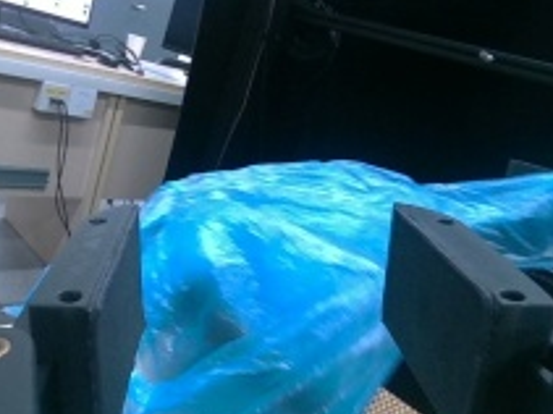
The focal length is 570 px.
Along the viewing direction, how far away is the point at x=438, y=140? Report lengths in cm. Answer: 135.8 cm
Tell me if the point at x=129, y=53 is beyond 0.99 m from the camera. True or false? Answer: true
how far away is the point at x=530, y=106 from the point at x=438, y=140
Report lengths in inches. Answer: 8.0 in
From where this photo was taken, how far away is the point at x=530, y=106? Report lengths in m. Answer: 1.226 m
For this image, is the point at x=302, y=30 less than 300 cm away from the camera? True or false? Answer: true
